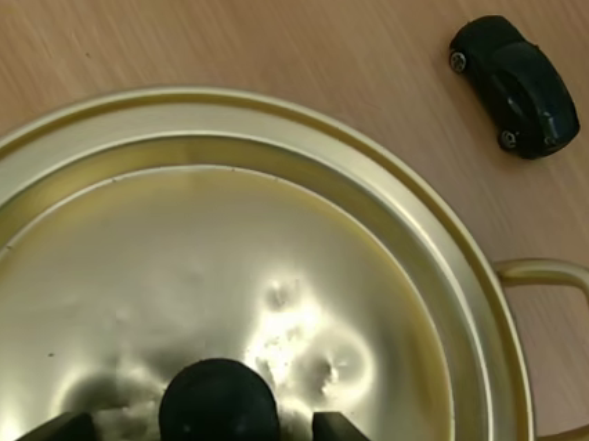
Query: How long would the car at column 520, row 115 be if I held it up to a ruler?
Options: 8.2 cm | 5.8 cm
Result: 5.8 cm
